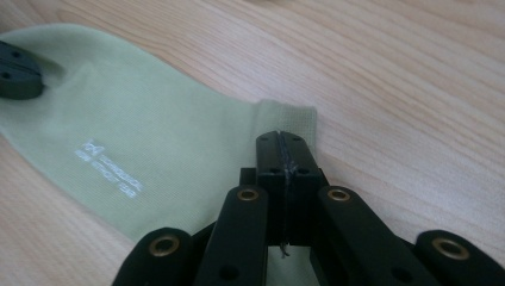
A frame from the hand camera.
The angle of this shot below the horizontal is 69°.
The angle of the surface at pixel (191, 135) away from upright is 90°.
